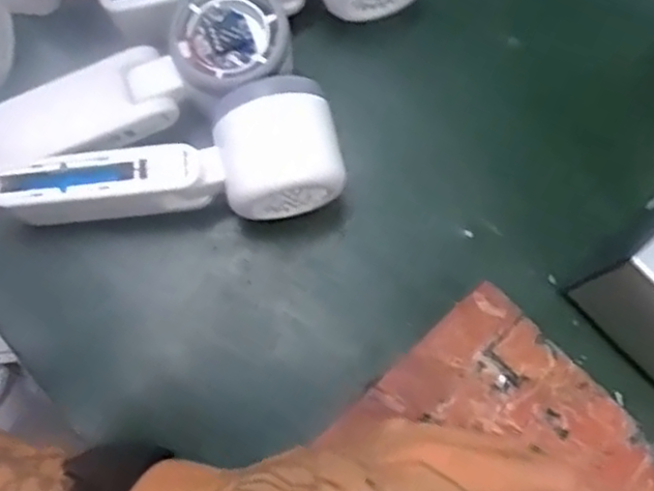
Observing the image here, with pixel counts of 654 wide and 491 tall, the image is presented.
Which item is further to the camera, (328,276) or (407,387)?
(328,276)

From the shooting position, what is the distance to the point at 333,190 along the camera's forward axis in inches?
13.85

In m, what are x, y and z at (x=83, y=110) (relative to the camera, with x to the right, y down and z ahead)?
(-0.120, -0.066, 0.350)

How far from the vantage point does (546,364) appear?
326mm

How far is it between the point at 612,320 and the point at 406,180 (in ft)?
0.405

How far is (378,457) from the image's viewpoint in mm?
243

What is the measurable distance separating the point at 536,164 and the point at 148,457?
247 millimetres

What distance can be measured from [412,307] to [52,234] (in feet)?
0.627

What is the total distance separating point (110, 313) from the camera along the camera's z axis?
370 mm

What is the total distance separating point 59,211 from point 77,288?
0.153ft

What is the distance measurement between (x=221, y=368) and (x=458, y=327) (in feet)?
0.395

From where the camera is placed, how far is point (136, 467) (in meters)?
0.269

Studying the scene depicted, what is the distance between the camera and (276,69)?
344 millimetres

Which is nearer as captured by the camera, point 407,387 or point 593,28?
point 407,387

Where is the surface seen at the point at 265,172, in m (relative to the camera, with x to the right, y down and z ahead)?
(-0.029, -0.033, 0.332)

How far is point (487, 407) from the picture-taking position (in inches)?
12.53

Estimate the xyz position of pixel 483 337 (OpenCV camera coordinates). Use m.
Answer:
(0.069, 0.041, 0.327)

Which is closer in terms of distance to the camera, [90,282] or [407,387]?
[407,387]

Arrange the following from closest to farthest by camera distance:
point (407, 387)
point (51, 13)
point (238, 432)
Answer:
point (407, 387)
point (238, 432)
point (51, 13)

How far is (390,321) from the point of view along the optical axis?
1.212ft

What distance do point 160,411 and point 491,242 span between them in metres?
0.189

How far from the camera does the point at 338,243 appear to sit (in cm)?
37.7

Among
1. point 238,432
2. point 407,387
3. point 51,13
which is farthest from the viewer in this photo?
point 51,13
